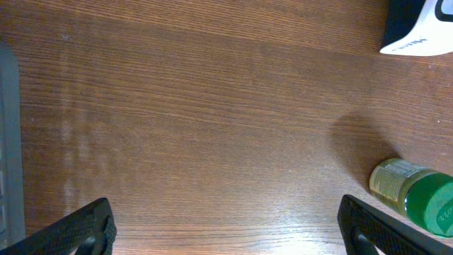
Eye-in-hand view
How far is the green-lidded jar in front of your fingers, counting only the gripper's forward direction in millimetres?

134

Does the end effector have to travel left to line up with the green-lidded jar?

No.

